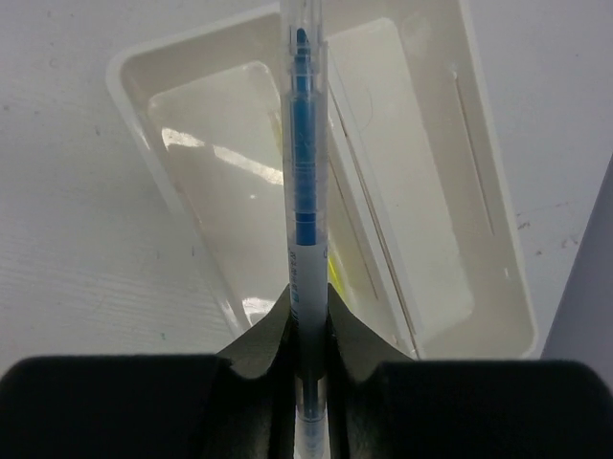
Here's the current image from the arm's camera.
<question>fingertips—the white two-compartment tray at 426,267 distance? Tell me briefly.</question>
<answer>Measured from the fingertips, the white two-compartment tray at 426,267 is 17.9 centimetres away.</answer>
